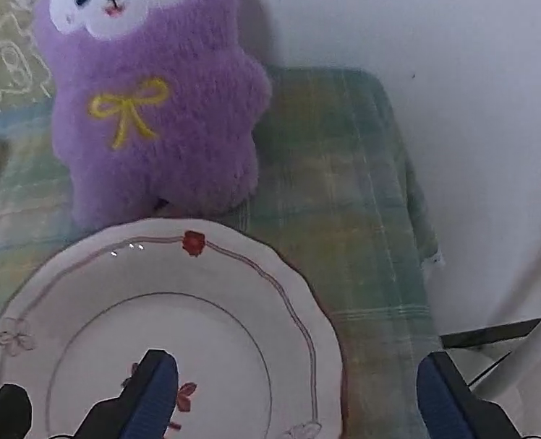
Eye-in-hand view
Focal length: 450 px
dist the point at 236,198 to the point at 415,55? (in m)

About 0.215 metres apart.

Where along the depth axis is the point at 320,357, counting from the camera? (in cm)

It's roughly 17.0 centimetres from the lens.

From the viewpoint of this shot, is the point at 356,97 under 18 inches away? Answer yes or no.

Yes

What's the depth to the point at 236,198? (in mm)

It's roughly 255 millimetres from the lens.

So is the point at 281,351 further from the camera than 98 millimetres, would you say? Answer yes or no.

Yes

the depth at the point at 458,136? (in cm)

It's about 42.2 centimetres away.

